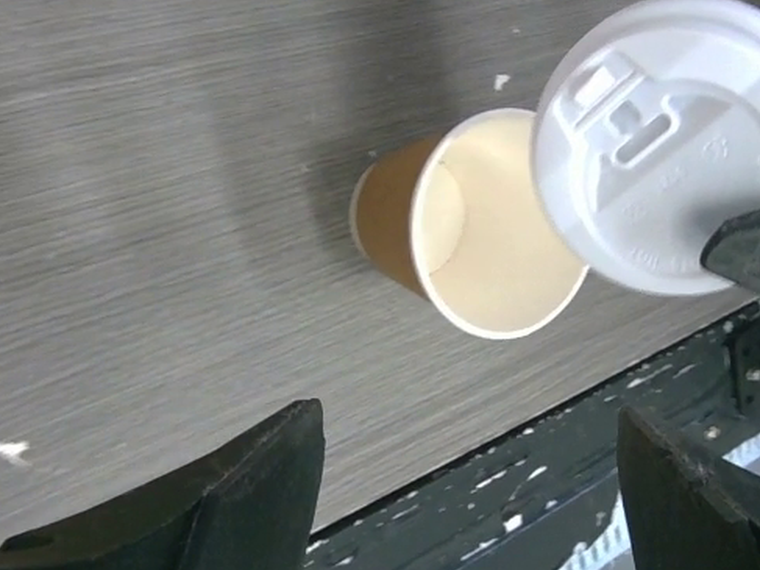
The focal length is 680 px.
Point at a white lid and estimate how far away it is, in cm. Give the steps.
Pixel: (687, 117)
Edges: (581, 41), (752, 210)
Span in the image = sqrt((752 - 581)^2 + (210 - 41)^2) = 240 px
Actual span ≈ 6.8 cm
Distance from the camera = focal length * actual span / span in the image = 680 * 6.8 / 240 = 19.3 cm
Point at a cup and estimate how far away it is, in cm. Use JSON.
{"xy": [453, 235], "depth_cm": 34.9}
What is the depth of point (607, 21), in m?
0.192
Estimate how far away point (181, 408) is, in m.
0.298
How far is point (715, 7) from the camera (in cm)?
17.7
